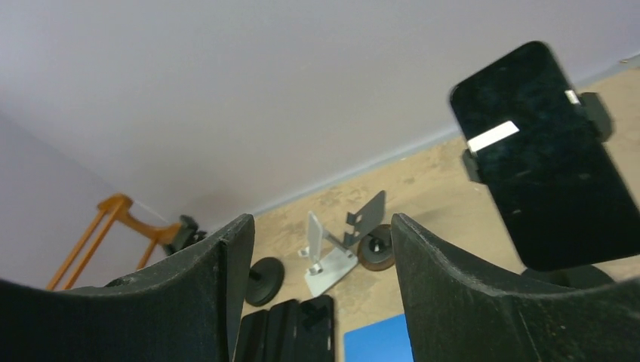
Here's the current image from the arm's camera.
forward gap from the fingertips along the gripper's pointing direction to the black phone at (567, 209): 3 cm
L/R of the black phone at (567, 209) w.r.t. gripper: right
